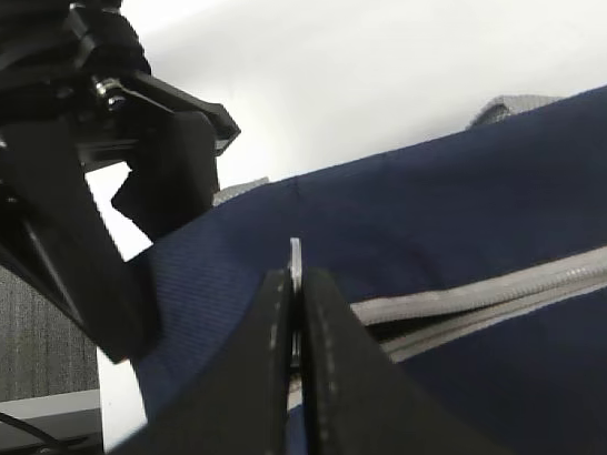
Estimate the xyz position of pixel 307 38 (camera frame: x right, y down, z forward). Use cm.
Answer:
(0.4, -17.7, 49.9)

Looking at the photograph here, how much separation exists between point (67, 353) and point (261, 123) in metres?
1.143

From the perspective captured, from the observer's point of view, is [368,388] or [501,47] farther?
[501,47]

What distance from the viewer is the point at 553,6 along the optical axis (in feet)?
1.418

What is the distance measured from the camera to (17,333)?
1.460 m

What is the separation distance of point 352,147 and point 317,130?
0.122ft

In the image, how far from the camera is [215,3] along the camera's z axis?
55.8 cm

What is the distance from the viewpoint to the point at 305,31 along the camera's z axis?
0.503 meters

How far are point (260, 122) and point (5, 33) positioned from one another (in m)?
0.292

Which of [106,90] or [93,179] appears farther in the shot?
[93,179]

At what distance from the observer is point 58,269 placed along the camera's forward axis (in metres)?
0.164

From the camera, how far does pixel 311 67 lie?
483 millimetres

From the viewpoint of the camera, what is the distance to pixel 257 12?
0.533 meters

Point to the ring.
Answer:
[296,252]

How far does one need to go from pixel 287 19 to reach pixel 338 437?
1.661ft

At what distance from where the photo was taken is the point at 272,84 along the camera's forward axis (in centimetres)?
48.8

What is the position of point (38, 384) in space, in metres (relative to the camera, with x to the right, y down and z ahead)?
(-0.655, 0.387, 1.385)
